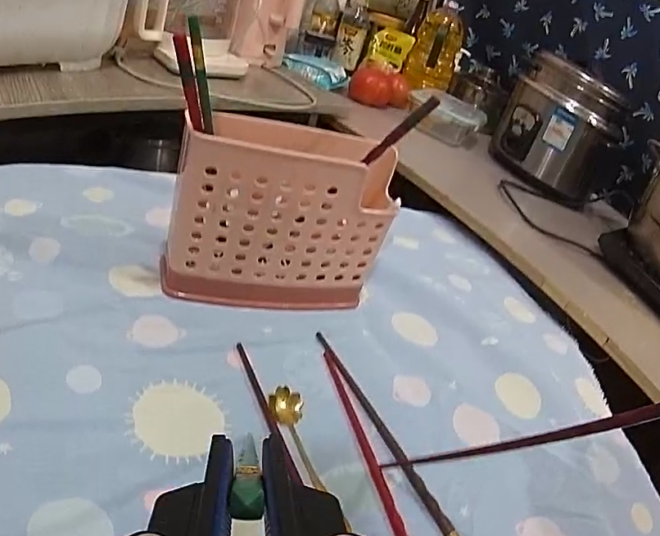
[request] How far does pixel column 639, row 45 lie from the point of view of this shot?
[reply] 0.912 m.
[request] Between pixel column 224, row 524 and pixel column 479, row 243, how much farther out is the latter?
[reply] 0.633 m.
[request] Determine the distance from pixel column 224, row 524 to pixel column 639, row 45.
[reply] 1.248 m.
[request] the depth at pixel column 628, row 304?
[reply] 0.668 m.
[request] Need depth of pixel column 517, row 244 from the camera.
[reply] 0.675 m.
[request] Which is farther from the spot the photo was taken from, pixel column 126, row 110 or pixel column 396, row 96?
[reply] Pixel column 396, row 96.
